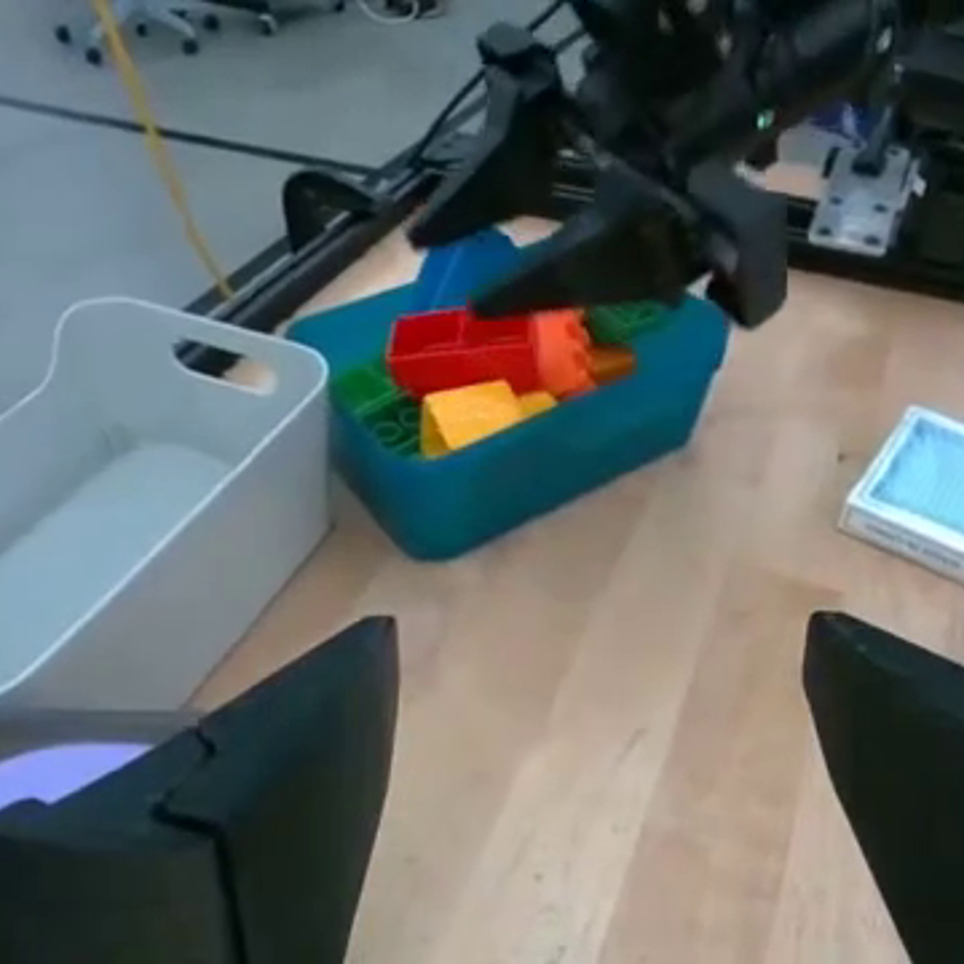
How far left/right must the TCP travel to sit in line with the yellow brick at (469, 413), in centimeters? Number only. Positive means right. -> -3.0
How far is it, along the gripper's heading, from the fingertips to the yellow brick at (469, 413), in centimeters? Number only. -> 25.3
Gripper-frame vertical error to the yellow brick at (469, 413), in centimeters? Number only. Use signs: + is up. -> -3.7
